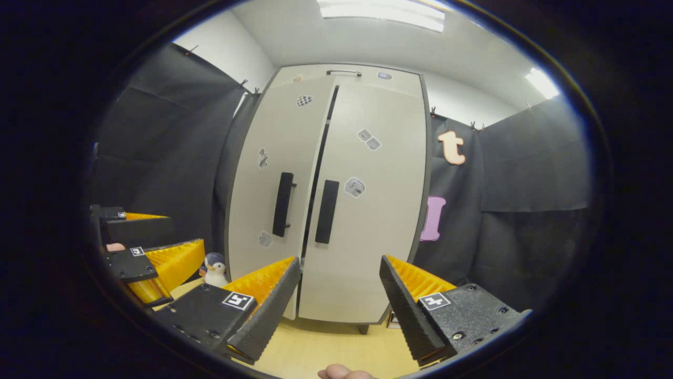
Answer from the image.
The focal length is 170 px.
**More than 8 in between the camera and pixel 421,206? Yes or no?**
Yes.

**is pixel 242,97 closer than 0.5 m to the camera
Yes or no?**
No.

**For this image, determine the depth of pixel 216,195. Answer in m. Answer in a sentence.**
In camera coordinates, pixel 216,195 has a depth of 0.883 m.

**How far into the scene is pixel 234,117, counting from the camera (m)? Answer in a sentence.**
Measured from the camera, pixel 234,117 is 0.925 m away.

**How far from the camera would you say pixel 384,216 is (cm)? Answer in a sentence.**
Pixel 384,216 appears at a camera distance of 32.8 cm.

